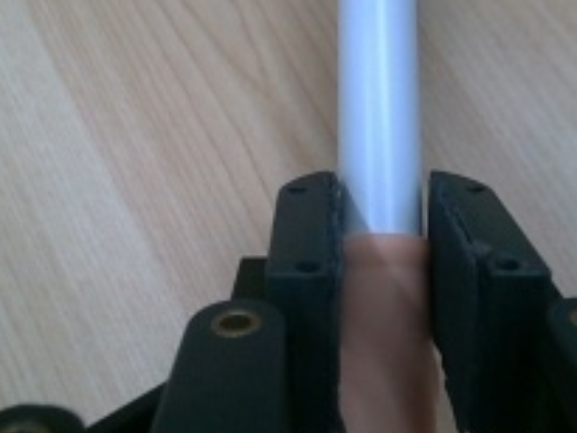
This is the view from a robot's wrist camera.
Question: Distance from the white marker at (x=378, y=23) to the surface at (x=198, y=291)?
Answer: Around 2.6 inches, point to point.

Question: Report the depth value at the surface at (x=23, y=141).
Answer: I'd say 5.5 inches.

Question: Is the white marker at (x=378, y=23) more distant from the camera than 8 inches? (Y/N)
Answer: N

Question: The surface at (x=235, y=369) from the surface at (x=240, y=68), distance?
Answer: It's about 3.5 inches.

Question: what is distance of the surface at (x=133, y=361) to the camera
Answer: It's roughly 5.1 inches from the lens.

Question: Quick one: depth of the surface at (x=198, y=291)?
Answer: Around 5.1 inches.

